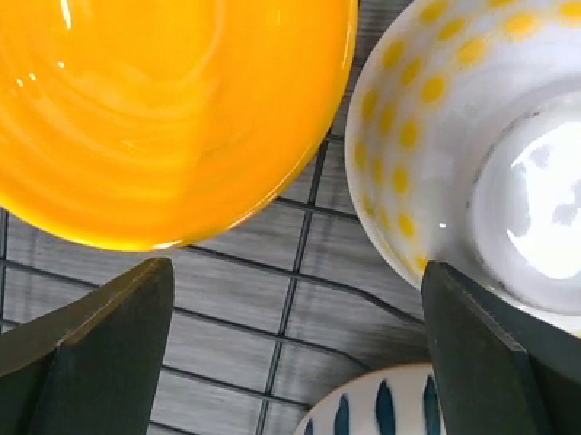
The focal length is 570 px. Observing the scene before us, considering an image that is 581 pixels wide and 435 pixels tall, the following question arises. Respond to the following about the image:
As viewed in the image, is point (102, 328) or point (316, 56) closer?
point (102, 328)

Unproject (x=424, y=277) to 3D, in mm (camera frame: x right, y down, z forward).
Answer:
(35, 16, 149)

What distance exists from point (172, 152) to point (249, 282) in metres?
0.074

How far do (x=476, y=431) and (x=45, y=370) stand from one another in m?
0.074

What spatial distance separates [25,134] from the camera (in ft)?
0.558

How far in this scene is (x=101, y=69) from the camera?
18.1 centimetres

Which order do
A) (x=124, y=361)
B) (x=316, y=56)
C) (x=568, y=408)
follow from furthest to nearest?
(x=316, y=56) > (x=124, y=361) > (x=568, y=408)

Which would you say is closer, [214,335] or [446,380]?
[446,380]

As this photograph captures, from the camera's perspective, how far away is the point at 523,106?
0.123m

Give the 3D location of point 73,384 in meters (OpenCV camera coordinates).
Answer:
(-0.033, 0.026, 0.089)

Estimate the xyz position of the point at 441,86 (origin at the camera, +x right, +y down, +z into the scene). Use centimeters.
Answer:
(3.6, -3.2, 13.6)

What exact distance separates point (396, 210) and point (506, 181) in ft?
0.103

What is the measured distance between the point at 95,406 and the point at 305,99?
8.6cm

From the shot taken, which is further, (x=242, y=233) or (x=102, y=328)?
(x=242, y=233)

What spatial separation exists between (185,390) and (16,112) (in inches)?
5.35

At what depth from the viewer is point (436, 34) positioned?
0.468 feet

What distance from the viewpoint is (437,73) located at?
5.41 inches

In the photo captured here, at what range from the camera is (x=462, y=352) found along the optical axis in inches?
4.44

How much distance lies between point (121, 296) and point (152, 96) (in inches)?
3.38

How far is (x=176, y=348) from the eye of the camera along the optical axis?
24.4 cm

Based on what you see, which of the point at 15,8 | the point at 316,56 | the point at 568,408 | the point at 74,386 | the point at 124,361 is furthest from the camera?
the point at 15,8

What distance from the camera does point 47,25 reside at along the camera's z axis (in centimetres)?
17.5

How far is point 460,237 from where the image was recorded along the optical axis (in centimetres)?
13.5
